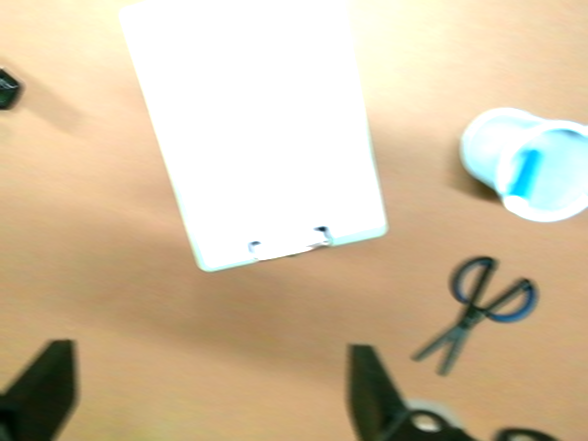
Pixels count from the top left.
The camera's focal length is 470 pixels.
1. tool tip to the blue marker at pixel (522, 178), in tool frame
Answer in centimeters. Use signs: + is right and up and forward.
[+26.6, +3.5, +26.3]
